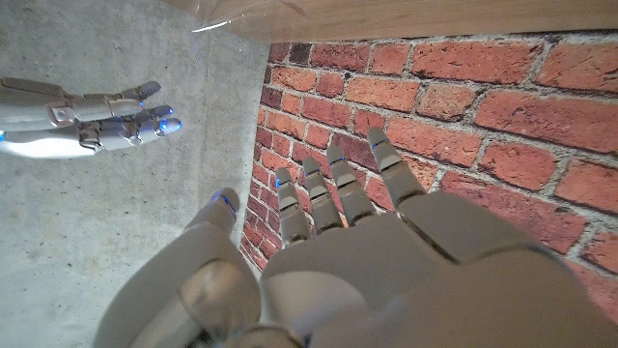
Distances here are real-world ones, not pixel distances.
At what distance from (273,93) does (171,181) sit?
0.459 m

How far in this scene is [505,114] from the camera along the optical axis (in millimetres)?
354

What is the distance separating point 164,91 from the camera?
65.5 centimetres

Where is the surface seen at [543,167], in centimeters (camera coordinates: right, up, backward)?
(36.8, 1.6, -33.1)

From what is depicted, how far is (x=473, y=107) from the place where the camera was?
0.381 metres

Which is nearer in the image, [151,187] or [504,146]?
[504,146]

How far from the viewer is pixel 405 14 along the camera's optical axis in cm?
35.9

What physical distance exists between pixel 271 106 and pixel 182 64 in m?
0.294

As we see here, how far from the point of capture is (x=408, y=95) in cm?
45.5

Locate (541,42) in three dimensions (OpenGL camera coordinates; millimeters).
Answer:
(354, 188, -321)

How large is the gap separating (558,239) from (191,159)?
927mm

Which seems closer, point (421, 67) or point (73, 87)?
point (421, 67)

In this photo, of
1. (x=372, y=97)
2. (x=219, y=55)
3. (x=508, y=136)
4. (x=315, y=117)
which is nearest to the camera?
(x=508, y=136)

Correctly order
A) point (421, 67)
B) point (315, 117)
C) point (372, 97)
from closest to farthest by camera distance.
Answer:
point (421, 67) < point (372, 97) < point (315, 117)

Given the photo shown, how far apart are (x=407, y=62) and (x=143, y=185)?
0.819 m

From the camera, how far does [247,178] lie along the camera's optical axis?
97.5 cm

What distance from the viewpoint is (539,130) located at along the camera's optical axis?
0.330 metres

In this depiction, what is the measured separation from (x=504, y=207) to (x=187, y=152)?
2.828ft

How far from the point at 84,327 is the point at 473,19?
1.263 meters

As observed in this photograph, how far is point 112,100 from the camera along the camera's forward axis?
24.0 cm

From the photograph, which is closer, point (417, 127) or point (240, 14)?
point (417, 127)

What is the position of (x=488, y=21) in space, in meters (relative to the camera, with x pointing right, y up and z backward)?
(0.277, 0.218, -0.324)

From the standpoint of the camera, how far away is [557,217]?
0.325 meters
